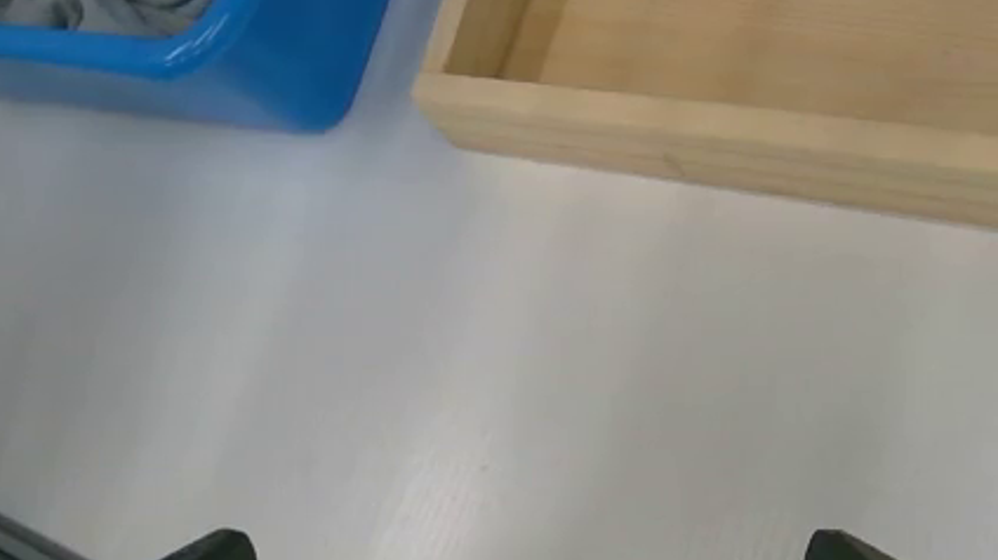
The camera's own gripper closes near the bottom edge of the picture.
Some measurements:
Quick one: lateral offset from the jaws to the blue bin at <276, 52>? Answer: 0.128 metres left
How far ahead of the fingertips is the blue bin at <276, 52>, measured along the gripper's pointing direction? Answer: approx. 0.342 metres
